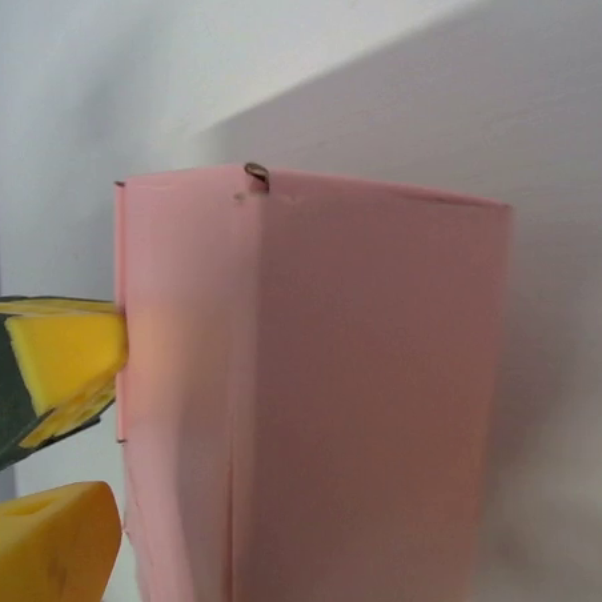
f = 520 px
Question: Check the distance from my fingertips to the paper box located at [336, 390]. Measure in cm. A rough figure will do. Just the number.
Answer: 3

